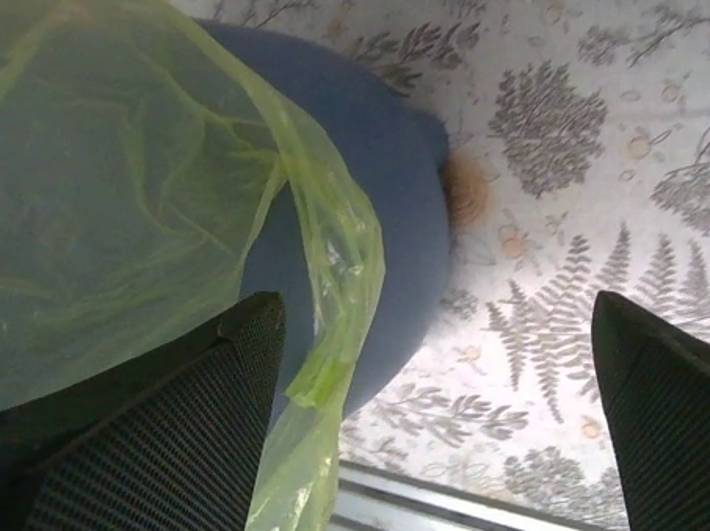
In the photo, the trash bag at (112, 155) is found to the left of the gripper.
